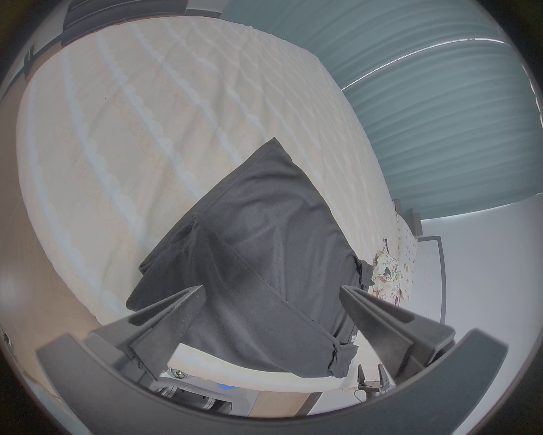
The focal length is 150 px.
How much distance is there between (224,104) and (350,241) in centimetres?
43.8

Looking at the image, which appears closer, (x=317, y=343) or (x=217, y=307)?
(x=217, y=307)

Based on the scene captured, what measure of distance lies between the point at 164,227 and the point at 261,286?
0.14 m

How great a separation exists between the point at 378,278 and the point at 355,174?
0.41 meters

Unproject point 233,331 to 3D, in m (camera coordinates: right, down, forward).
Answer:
(-0.043, 0.134, 0.145)

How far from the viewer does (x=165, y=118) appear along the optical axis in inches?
5.48

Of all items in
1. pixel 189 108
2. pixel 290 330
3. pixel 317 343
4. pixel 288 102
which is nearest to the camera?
pixel 189 108

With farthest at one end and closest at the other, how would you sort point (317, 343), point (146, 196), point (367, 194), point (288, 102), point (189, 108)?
point (367, 194) → point (288, 102) → point (317, 343) → point (189, 108) → point (146, 196)

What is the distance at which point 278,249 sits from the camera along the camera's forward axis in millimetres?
213

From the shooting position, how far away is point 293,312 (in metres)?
0.21

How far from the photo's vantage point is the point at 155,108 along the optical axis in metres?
0.13

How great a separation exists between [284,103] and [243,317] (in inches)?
16.48

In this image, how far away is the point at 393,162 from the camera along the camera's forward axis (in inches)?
46.40

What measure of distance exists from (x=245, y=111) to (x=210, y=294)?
0.906 feet

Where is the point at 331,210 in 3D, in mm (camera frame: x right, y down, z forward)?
(146, -18, 337)

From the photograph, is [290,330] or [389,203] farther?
[389,203]

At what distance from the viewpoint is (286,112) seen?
0.947ft

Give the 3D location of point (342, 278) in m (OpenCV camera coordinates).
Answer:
(0.176, 0.149, 0.326)

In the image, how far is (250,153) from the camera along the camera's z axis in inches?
8.47

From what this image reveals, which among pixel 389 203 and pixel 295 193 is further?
pixel 389 203

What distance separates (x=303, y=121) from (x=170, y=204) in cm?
35.2

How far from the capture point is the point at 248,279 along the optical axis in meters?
0.17

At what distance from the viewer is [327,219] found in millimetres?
302
